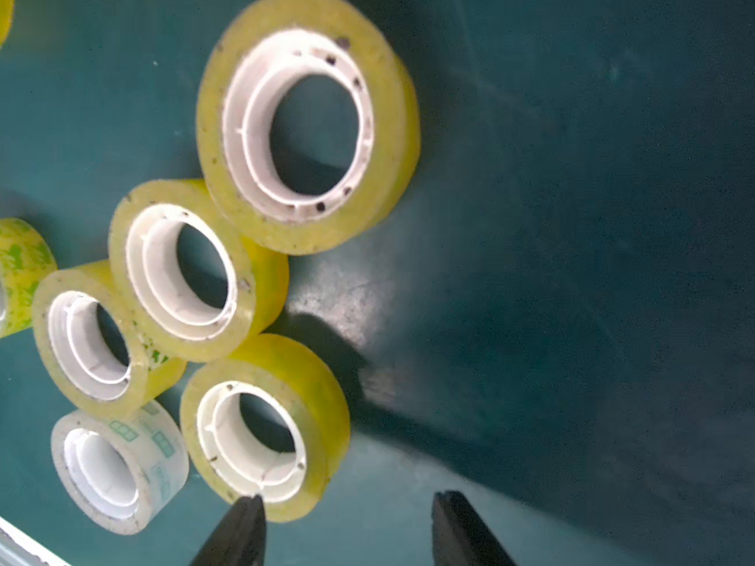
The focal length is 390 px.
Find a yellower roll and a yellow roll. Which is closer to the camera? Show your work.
Yellower roll: at (273, 369), depth: about 10.2 cm
Yellow roll: at (108, 387), depth: about 12.8 cm
Depths: 10.2 < 12.8
Closer to the camera: yellower roll
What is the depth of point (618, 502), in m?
0.095
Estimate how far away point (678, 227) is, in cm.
7.7
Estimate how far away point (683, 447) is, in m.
0.087
